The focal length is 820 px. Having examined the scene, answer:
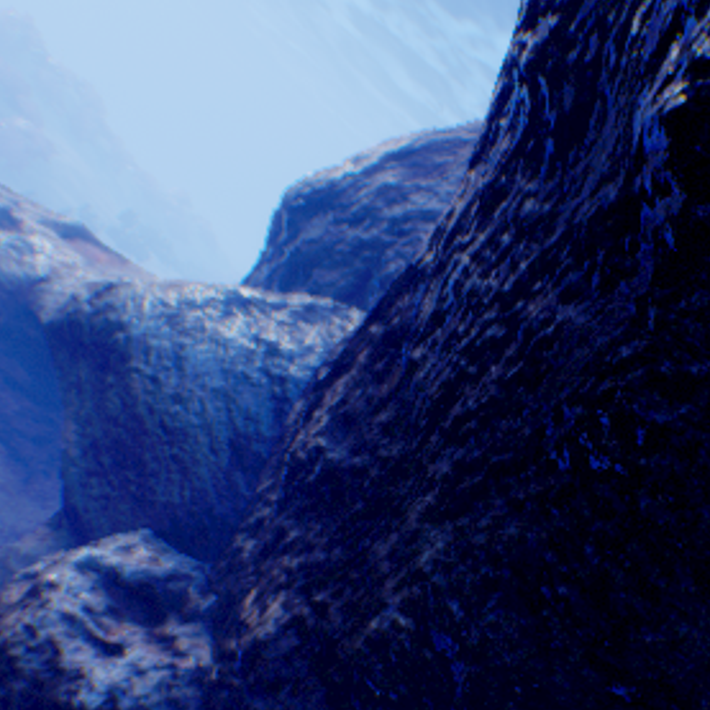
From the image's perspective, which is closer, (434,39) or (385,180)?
(385,180)

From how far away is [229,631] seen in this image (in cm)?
375

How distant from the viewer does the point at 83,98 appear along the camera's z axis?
36908mm

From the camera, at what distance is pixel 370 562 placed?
9.70ft

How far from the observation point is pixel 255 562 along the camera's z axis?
12.5 feet

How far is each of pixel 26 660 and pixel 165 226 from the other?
38.1 metres

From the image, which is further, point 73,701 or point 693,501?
point 73,701

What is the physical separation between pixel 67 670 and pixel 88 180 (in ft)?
96.8

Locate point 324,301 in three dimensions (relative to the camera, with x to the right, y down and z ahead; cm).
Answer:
(-15, -32, 573)

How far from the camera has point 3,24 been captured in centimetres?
3258

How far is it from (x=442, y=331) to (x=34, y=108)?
2889cm

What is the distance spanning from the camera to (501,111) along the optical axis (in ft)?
9.39

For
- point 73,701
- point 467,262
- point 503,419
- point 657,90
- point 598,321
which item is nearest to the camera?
point 657,90

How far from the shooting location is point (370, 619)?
9.25ft

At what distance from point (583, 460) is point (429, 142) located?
4.82m

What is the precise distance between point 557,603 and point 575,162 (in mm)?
1187

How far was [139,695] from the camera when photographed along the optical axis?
3541mm

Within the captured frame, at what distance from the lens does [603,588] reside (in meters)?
1.94

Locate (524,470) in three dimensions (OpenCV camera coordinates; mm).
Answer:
(464, 316, 2161)

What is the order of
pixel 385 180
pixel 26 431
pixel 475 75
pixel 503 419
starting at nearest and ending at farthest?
pixel 503 419 → pixel 385 180 → pixel 26 431 → pixel 475 75

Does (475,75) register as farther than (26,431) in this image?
Yes

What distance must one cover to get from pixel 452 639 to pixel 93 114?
36.8 meters

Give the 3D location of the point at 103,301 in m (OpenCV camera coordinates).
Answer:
(-1.52, -0.29, 5.80)
